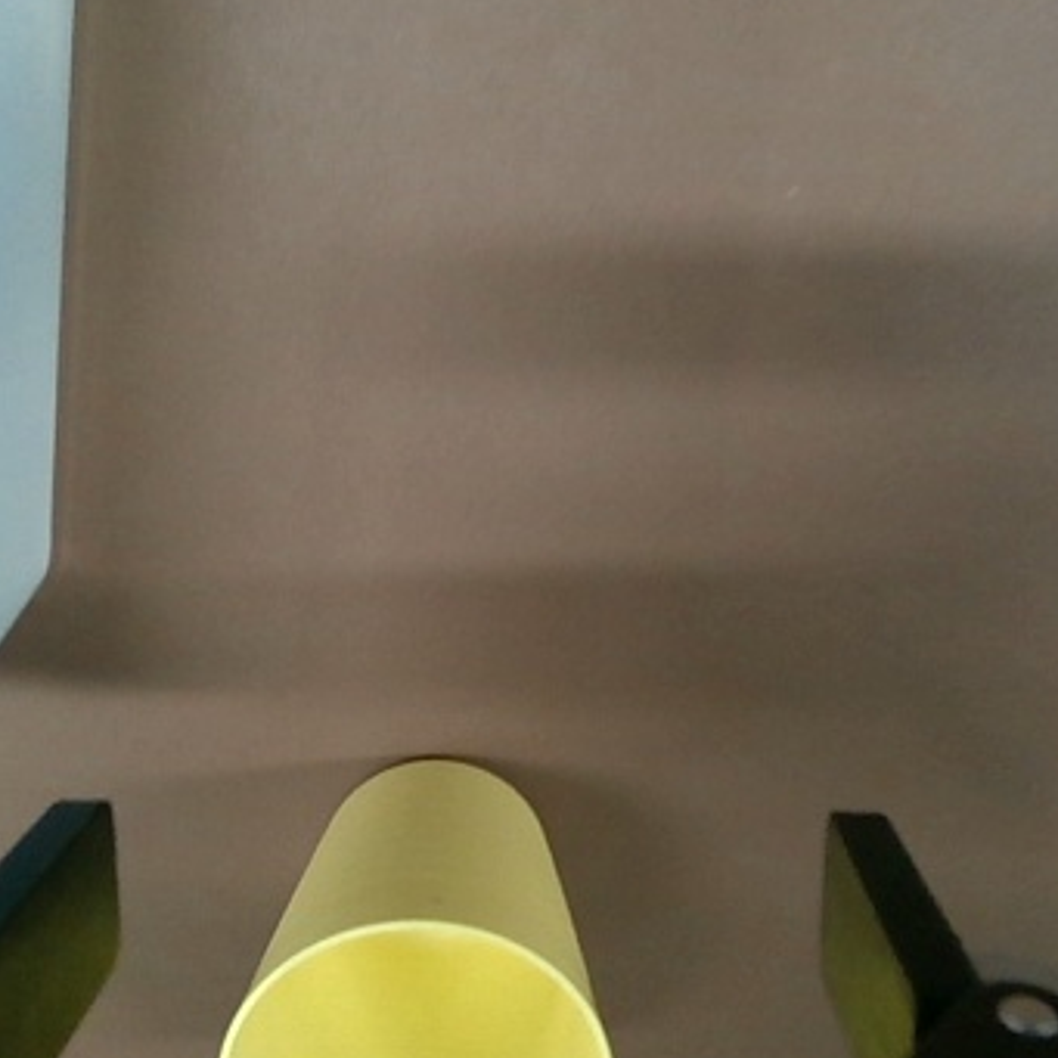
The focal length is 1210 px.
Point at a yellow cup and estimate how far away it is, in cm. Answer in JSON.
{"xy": [420, 1006], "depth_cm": 28.9}
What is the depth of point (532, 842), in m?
0.280
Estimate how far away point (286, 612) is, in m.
0.291
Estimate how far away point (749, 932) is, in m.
0.315
